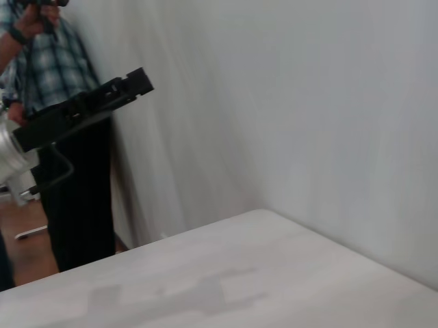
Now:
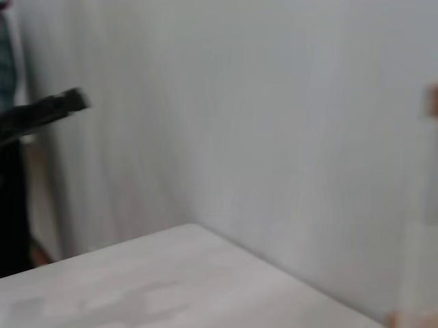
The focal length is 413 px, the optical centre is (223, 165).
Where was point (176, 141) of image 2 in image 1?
[243, 124]
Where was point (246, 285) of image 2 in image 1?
[327, 274]
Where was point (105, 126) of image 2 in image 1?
[171, 115]
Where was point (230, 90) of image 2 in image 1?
[300, 64]
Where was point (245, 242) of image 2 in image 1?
[322, 227]
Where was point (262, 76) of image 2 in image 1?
[337, 43]
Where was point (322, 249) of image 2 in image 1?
[415, 233]
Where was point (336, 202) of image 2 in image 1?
[431, 179]
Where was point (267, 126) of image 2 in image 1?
[344, 99]
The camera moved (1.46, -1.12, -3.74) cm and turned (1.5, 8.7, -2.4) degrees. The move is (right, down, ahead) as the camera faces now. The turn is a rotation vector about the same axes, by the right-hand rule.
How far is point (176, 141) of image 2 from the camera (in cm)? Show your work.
Match in image 1: (243, 124)
Lens distortion: small
Corrected for the turn = (243, 124) rotated by (-1.5, -8.7, 2.4) degrees = (182, 134)
Disparity in y = 134 - 141 = -7 px, too small to triangulate
Depth ≈ 90.6 cm
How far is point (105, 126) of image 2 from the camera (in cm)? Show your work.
Match in image 1: (171, 115)
Lens distortion: small
Corrected for the turn = (171, 115) rotated by (-1.5, -8.7, 2.4) degrees = (108, 121)
Disparity in y = 121 - 126 = -5 px, too small to triangulate
Depth ≈ 124.5 cm
